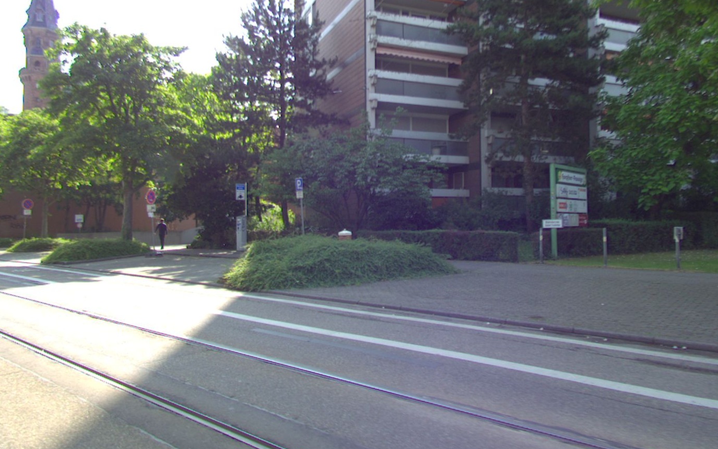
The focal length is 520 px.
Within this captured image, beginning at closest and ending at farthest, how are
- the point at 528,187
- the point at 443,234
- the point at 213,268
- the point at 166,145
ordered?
1. the point at 213,268
2. the point at 443,234
3. the point at 166,145
4. the point at 528,187

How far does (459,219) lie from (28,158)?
2386 cm

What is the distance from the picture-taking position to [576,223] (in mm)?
21793

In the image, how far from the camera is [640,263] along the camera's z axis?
574 inches

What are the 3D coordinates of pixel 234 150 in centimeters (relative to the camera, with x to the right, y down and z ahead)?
(-597, -344, 2472)

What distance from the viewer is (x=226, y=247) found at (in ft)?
86.2

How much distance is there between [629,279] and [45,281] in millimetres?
14381

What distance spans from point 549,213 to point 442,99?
7.42 metres

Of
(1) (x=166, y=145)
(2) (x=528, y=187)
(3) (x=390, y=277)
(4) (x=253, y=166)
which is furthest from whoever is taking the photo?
(4) (x=253, y=166)

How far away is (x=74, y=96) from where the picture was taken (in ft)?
69.8

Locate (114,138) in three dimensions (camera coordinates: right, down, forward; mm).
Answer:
(-10146, -3488, 21406)

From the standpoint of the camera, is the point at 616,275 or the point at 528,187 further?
the point at 528,187

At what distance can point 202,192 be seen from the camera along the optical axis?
2585 cm

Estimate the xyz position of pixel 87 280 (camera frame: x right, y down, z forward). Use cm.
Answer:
(-722, 146, 1379)

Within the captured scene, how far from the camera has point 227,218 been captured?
86.8 feet

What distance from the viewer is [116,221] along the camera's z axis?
52.0 m

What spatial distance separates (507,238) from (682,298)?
708 centimetres

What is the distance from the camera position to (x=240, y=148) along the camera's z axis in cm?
2367

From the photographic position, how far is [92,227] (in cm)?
4706

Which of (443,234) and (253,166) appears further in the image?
(253,166)

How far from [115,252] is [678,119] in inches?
891

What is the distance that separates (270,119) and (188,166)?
177 inches

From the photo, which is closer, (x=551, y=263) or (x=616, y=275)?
(x=616, y=275)
